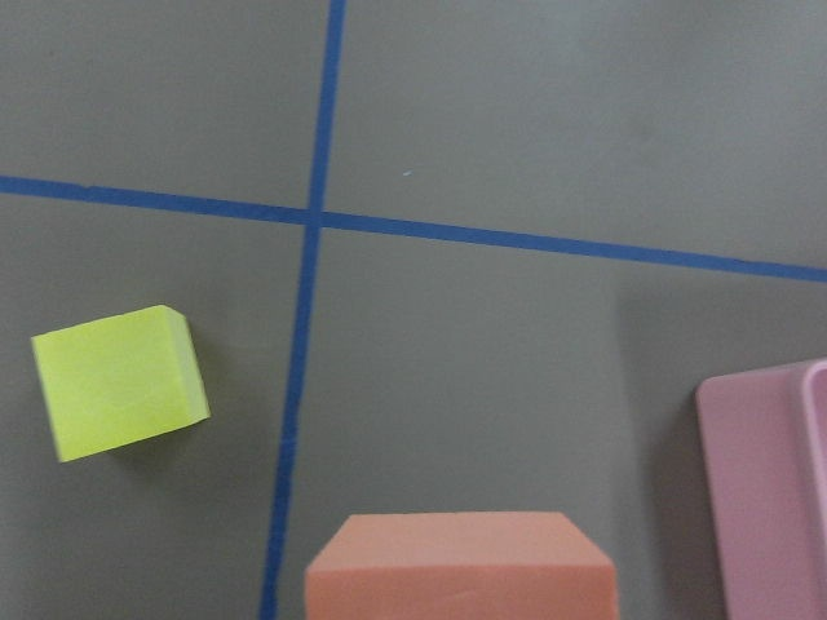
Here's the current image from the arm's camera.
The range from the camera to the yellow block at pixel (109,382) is 289 millimetres.
